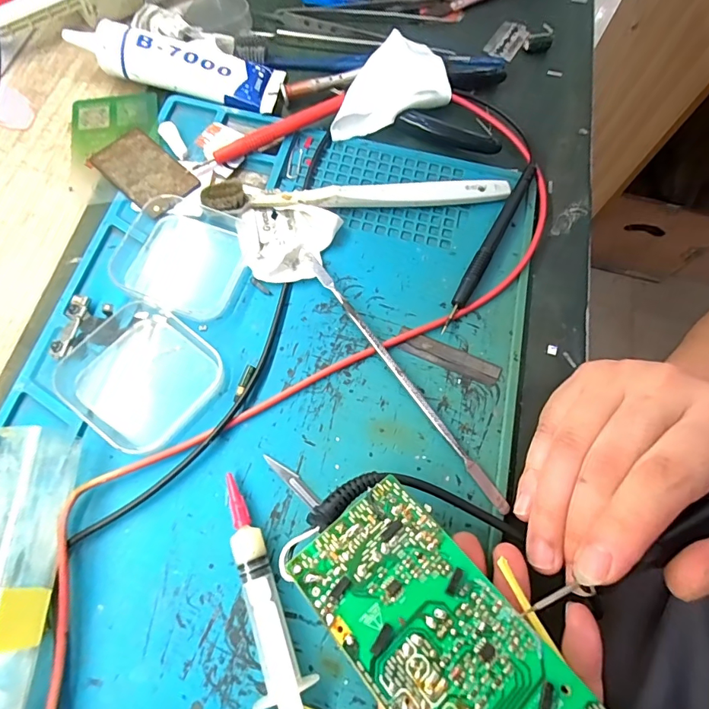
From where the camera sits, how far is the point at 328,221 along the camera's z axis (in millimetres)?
259

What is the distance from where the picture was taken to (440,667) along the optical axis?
153 millimetres

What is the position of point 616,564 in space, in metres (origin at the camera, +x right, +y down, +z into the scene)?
(0.091, 0.072, 0.153)

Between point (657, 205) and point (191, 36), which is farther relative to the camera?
point (657, 205)

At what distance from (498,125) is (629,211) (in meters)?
0.86

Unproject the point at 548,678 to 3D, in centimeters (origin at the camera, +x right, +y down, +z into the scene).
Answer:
(6.7, 11.1, 15.2)

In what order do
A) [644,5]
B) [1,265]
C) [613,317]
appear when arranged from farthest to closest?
[613,317] > [644,5] > [1,265]

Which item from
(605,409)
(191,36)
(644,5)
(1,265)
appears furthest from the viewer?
(644,5)

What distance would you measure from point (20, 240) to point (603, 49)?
4.116 feet

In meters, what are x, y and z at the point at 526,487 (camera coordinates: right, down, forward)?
(0.080, 0.062, 0.206)

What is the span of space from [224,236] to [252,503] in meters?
0.15

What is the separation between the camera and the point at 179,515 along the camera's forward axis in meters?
0.21

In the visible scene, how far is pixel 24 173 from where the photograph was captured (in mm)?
276

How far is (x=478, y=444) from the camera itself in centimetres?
22.5

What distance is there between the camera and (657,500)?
6.13 inches

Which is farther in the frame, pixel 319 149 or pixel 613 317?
pixel 613 317

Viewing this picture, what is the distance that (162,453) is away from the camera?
8.29 inches

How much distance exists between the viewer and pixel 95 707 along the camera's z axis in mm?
179

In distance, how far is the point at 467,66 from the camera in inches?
12.23

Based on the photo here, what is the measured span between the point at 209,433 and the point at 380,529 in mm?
96

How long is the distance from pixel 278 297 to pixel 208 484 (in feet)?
0.34

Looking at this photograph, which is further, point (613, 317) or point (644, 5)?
point (613, 317)

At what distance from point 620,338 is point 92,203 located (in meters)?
1.21
